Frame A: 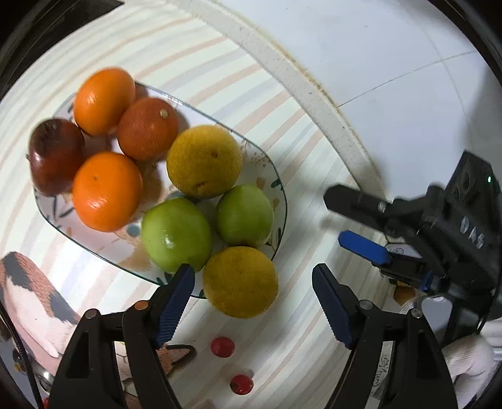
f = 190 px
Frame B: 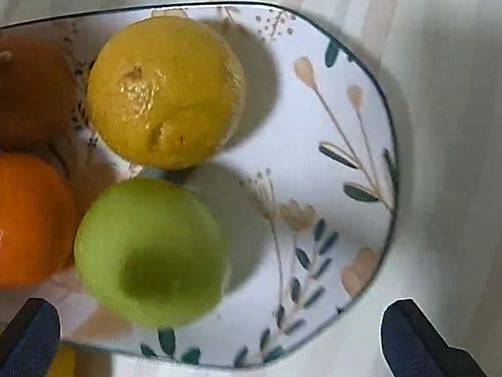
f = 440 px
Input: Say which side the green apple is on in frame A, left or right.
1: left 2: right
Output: 1: left
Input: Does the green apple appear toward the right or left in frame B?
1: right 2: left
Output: 2: left
